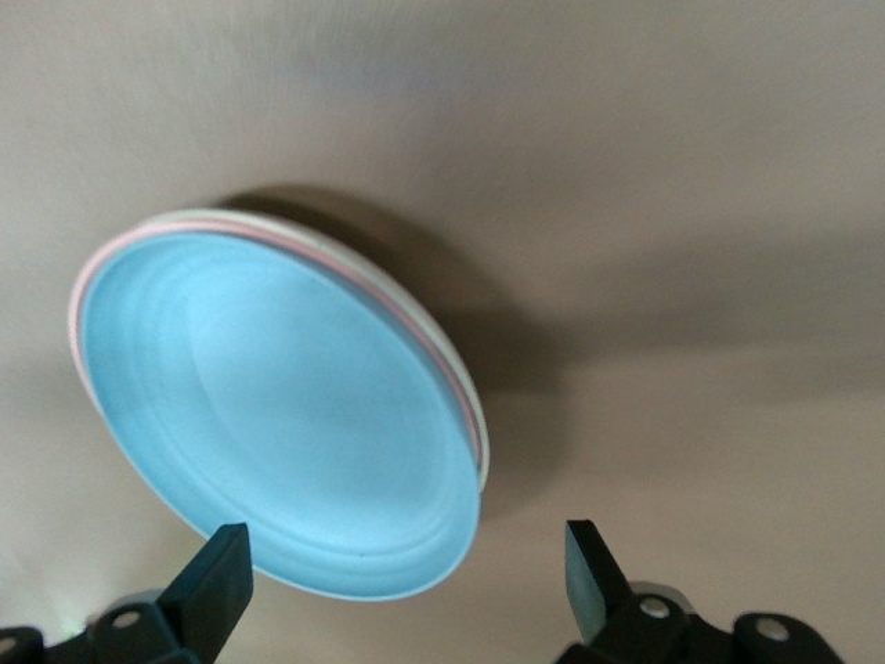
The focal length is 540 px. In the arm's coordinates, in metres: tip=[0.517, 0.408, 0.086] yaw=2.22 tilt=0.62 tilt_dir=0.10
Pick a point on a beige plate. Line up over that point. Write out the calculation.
Beige plate: pixel (465, 381)
Going straight down, the gripper lands at: (457, 427)
Offset right in the picture ≈ 0.000 m
Offset up in the picture ≈ 0.015 m
Picture right, in the arm's axes = (cos(yaw), sin(yaw)) = (cos(2.22), sin(2.22)) = (-0.605, 0.797)
Picture up, in the arm's axes = (-sin(yaw), cos(yaw)) = (-0.797, -0.605)
Move = offset right × picture right + offset up × picture up = 0.000 × (-0.605, 0.797) + 0.015 × (-0.797, -0.605) = (-0.012, -0.009) m
Goal = tip + move = (0.517, 0.408) + (-0.012, -0.009) = (0.505, 0.399) m
Distance to move = √((-0.012)² + (-0.009)²) = 0.015 m
Lined up before the move (within 0.02 m)? 0.015 < 0.02, so yes
